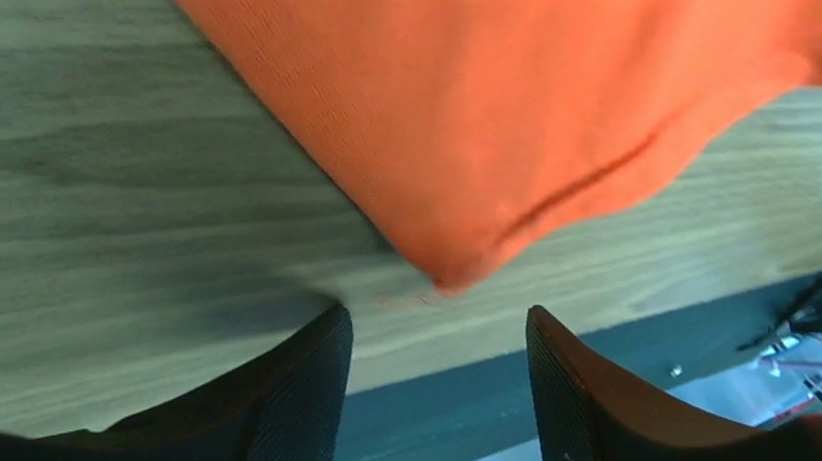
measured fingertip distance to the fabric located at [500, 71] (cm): 6.8
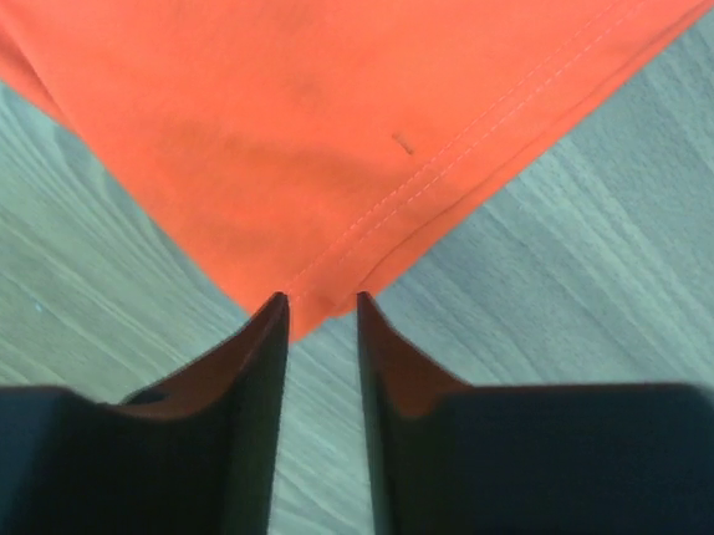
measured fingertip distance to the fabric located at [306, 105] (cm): 6.8
